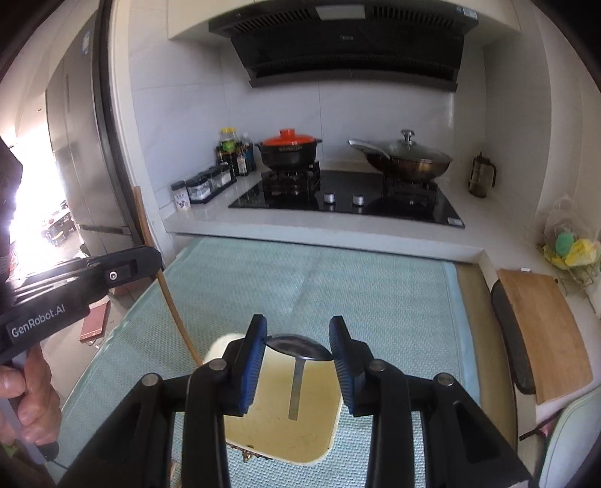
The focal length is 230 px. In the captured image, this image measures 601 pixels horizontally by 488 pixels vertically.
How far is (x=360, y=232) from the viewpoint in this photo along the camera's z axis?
54.8 cm

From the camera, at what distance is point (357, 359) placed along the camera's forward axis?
0.275 feet

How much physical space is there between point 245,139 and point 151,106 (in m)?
0.512

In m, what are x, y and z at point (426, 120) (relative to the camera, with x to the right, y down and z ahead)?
(0.559, -0.600, 0.744)

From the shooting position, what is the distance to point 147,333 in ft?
1.346

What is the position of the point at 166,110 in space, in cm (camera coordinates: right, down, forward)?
(-48.3, -55.5, 62.0)

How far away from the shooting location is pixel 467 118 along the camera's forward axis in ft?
2.157

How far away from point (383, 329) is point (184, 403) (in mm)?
388

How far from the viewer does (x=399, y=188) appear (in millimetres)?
667

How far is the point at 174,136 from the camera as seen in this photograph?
0.699 meters

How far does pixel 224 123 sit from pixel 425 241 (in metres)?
1.042

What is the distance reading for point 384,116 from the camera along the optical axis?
80.2 cm

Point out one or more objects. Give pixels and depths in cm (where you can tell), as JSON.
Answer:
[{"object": "metal spoon", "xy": [299, 347], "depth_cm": 10.9}, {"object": "wooden cutting board", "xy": [541, 330]}, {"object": "teal mat", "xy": [338, 285], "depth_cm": 49.0}, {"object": "fridge", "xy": [79, 158]}]

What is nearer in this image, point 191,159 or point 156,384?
point 156,384

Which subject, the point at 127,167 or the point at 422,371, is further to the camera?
the point at 127,167

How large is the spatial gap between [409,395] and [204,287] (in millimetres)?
526

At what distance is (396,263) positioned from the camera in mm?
522

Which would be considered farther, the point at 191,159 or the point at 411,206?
the point at 191,159
